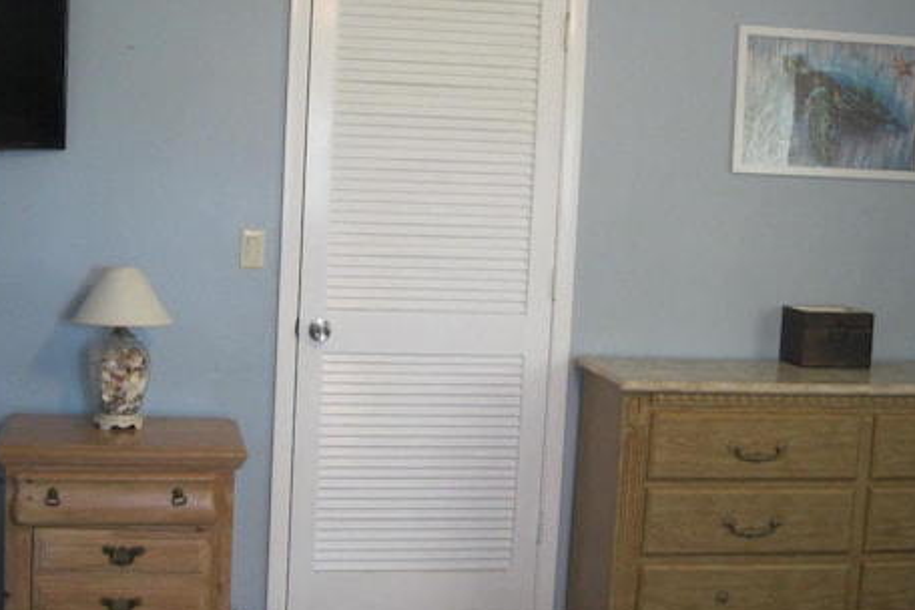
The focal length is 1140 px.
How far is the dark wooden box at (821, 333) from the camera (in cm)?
327.1
